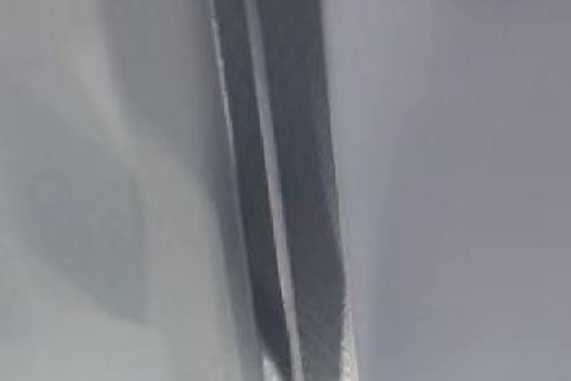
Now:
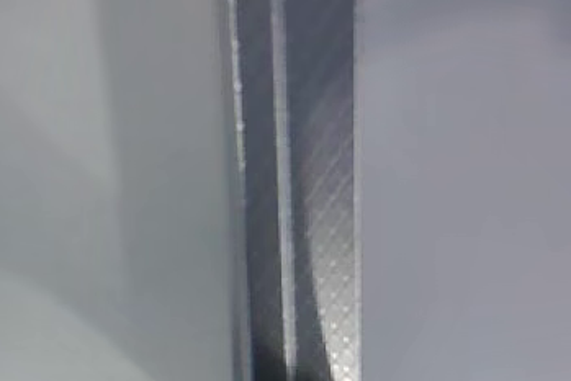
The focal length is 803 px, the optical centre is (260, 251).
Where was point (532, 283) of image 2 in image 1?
[524, 245]
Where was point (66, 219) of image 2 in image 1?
[108, 204]
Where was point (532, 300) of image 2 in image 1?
[526, 260]
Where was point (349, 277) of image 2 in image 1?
[357, 244]
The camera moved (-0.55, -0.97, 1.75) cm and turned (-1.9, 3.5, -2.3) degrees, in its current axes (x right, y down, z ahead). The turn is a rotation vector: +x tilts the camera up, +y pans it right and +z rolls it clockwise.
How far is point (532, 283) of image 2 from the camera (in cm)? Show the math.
In image 1: (524, 245)
Lens distortion: small
Without the rotation = (524, 245) rotated by (1.9, -3.5, 2.3) degrees = (471, 228)
Disparity in x = 471 - 532 = -61 px
Pixels from centre = 471 - 260 = 211 px
Depth = (focal length * move right - pixels from centre * move ahead) / disparity = (803 * (-0.55) - 211 * 1.75) / (-61) = (-441.65 - 369.25) / (-61) = -810.9 / (-61) = 13.3 cm
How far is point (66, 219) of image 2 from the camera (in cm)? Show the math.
In image 1: (108, 204)
Lens distortion: small
Without the rotation = (108, 204) rotated by (1.9, -3.5, 2.3) degrees = (59, 169)
Disparity in y = 169 - 219 = -50 px
Pixels from centre = 169 - 251 = -82 px
Depth = (focal length * move down - pixels from centre * move ahead) / disparity = (803 * (-0.97) - (-82) * 1.75) / (-50) = (-778.91 - (-143.5)) / (-50) = -635.41 / (-50) = 12.7 cm
